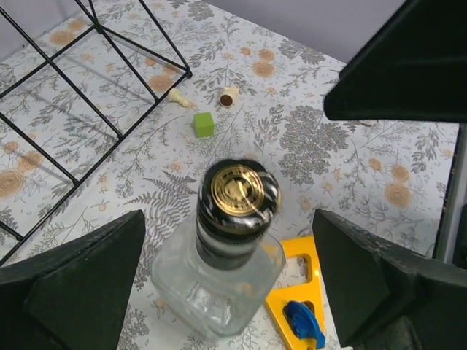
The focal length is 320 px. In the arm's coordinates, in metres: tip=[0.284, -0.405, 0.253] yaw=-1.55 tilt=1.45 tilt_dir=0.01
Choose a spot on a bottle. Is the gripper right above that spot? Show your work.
Bottle: pixel (237, 191)
Going straight down, the gripper lands at: (228, 217)
Error right in the image ~ -0.001 m
Error up in the image ~ -0.012 m (as if seen from straight overhead; perspective puts the point's pixel above the landing spot)
Image right, in the arm's axes = (cos(yaw), sin(yaw)) = (cos(-1.55), sin(-1.55)) = (0.021, -1.000)
Image up, in the arm's axes = (-sin(yaw), cos(yaw)) = (1.000, 0.021)
Move = error right * image right + error up * image up = -0.001 * (0.021, -1.000) + (-0.012) * (1.000, 0.021) = (-0.012, 0.001) m
Target = tip + move = (0.284, -0.405) + (-0.012, 0.001) = (0.272, -0.404) m
Distance to move = sqrt((-0.012)**2 + 0.001**2) = 0.012 m
Lined up (within 0.02 m)? 0.012 < 0.02, so yes
